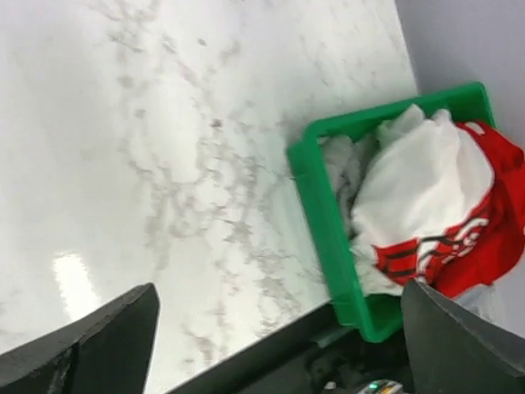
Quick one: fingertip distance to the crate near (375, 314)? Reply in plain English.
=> The straight-line distance between the gripper tips and the crate near (375, 314) is 16.7 inches.
